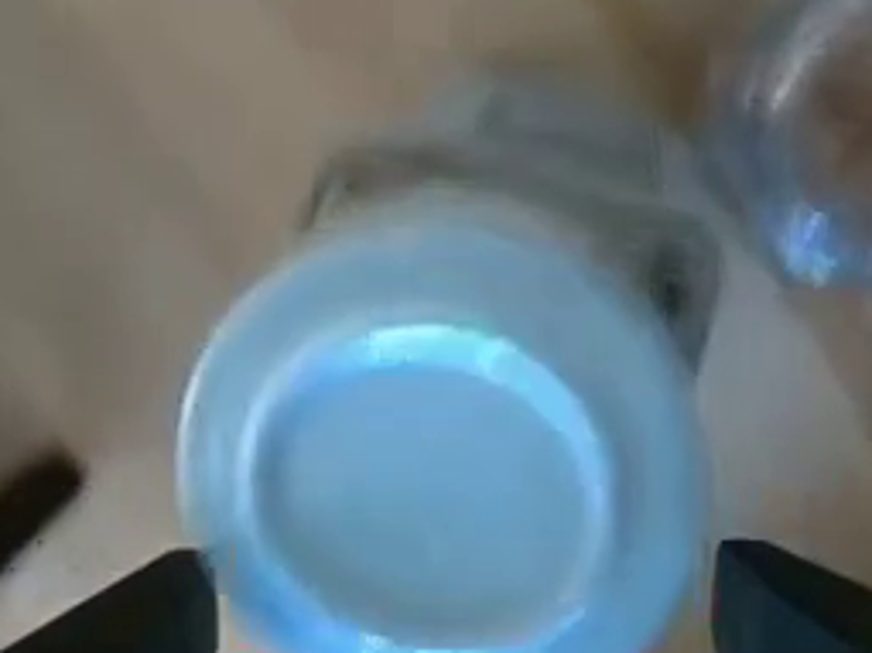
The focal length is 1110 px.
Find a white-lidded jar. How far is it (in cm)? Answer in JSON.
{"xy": [446, 500], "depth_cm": 9.6}
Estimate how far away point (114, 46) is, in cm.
19.5
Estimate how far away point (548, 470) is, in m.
0.094
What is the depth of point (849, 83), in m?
0.125
